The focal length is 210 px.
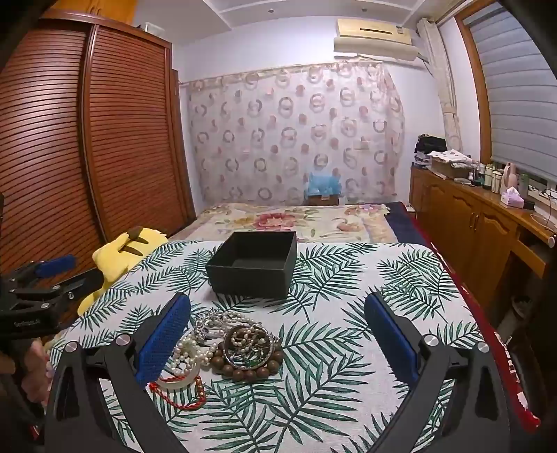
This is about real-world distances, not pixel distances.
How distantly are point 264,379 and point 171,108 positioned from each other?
1582 millimetres

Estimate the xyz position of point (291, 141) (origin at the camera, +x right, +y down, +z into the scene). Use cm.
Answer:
(13.8, -95.0, 203.2)

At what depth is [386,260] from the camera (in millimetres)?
374

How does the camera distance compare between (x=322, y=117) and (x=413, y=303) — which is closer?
(x=413, y=303)

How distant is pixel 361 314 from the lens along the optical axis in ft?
0.878

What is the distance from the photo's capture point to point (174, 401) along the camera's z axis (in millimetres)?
163

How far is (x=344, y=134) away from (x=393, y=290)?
2006 mm

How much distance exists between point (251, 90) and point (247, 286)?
7.227 feet

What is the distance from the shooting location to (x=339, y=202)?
85.99 inches

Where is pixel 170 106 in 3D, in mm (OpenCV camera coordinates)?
(-733, -882, 1145)

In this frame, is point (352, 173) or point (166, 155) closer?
point (166, 155)

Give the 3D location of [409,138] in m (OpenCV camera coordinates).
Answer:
(1.376, -1.007, 1.756)

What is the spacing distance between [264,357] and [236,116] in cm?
228.3

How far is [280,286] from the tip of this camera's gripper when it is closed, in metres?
0.180

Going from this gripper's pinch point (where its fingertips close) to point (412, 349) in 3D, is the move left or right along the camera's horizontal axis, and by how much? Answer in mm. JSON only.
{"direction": "right", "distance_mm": 50}

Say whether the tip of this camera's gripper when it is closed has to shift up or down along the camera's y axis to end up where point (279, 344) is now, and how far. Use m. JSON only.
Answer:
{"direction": "down", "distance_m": 0.096}

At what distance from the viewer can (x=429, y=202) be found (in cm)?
155.6

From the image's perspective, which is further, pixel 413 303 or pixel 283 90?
pixel 283 90

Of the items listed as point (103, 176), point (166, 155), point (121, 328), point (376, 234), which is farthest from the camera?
point (166, 155)

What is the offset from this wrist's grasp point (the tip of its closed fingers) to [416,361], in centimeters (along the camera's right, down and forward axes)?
(4.9, 0.9, -7.4)

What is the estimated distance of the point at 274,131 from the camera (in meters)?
2.009

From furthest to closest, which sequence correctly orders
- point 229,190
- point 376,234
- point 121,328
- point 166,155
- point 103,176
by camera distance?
point 229,190
point 166,155
point 376,234
point 103,176
point 121,328

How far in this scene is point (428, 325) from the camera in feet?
0.721

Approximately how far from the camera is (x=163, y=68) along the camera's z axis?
0.966 meters

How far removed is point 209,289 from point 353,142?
206.7 centimetres

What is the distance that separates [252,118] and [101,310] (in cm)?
215.8

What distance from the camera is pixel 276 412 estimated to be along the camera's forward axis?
158mm
